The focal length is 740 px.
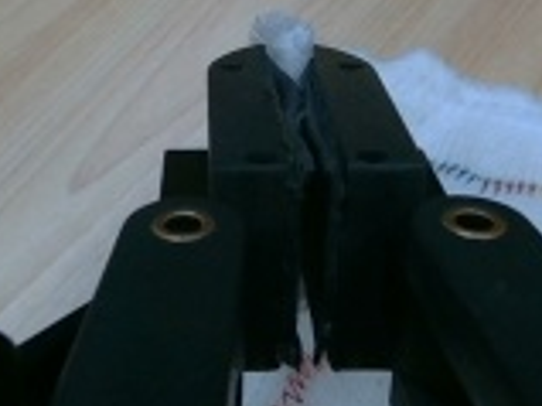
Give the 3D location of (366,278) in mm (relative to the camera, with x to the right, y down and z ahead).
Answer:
(10, 8, 83)

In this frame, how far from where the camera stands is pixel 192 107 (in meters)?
0.184

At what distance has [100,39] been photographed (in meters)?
0.194

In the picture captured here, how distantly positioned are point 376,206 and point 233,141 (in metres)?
0.018

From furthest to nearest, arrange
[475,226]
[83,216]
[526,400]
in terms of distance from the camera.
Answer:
[83,216] > [475,226] > [526,400]

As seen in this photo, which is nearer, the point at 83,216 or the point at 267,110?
the point at 267,110

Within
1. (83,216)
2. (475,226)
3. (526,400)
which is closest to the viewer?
(526,400)

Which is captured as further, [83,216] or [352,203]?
[83,216]

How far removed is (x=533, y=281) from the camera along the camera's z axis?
0.066m

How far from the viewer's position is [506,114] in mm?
182

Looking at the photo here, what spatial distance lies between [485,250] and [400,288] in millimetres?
15

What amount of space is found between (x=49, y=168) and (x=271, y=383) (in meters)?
0.073

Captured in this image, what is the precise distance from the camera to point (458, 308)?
64 millimetres

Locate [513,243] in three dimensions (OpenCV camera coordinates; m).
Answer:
(0.023, 0.004, 0.071)

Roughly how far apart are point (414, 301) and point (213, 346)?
28mm

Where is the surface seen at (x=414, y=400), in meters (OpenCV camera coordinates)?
(0.015, 0.020, 0.080)

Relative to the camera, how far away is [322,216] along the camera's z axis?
0.089 meters

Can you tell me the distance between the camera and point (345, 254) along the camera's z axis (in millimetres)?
82

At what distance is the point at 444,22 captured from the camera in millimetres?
194

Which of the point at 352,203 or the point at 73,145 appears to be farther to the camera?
the point at 73,145

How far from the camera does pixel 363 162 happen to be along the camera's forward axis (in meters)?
0.079

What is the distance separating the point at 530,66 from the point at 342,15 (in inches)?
1.95
